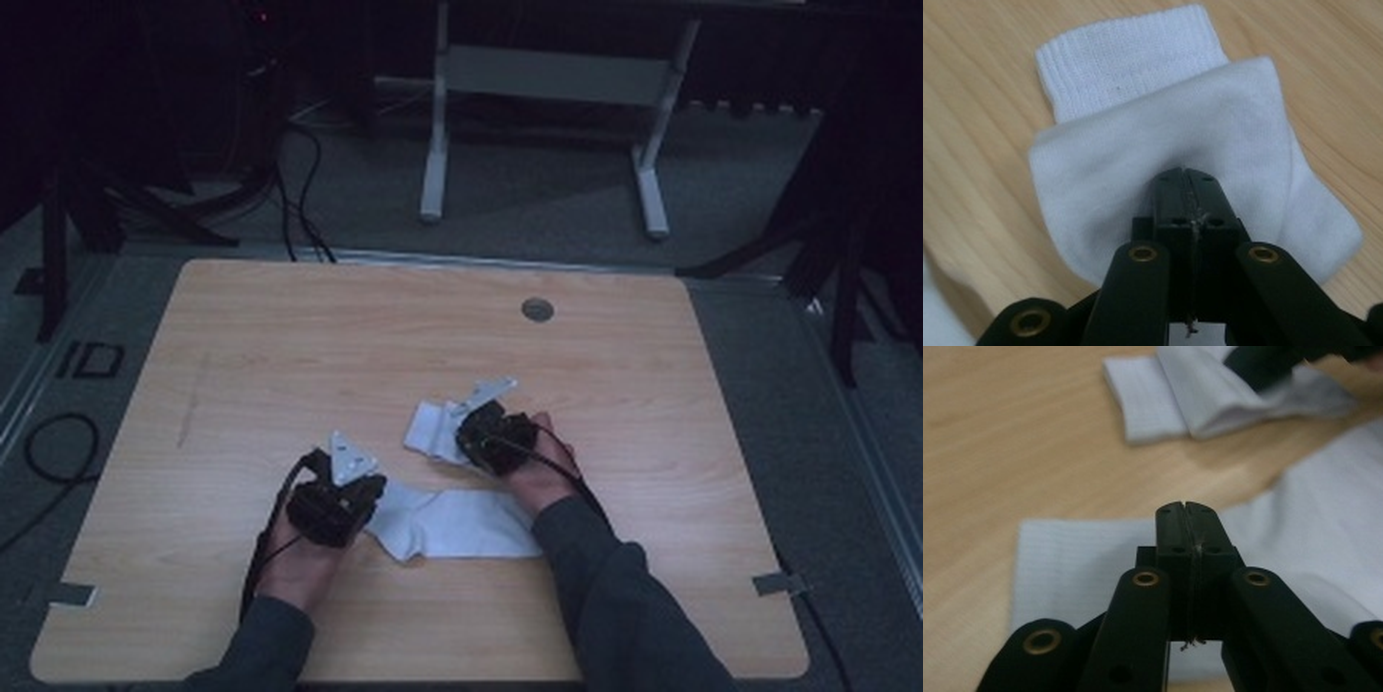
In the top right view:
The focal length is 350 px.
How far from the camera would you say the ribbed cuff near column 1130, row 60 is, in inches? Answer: The ribbed cuff near column 1130, row 60 sits about 4.6 inches away.
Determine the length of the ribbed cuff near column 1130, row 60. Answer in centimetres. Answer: It measures roughly 6.8 centimetres.
